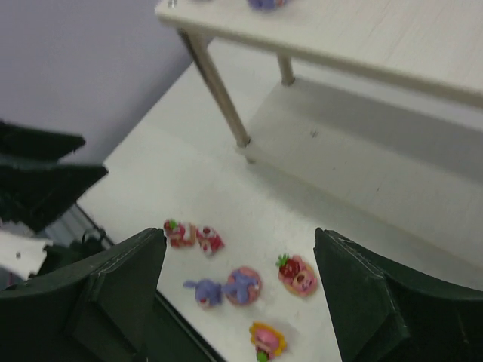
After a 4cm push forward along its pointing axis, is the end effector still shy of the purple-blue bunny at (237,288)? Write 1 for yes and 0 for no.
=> 1
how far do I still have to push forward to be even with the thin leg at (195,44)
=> 27.3cm.
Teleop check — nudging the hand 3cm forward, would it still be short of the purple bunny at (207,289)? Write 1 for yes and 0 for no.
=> 1
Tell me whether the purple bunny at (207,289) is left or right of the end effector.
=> Left.
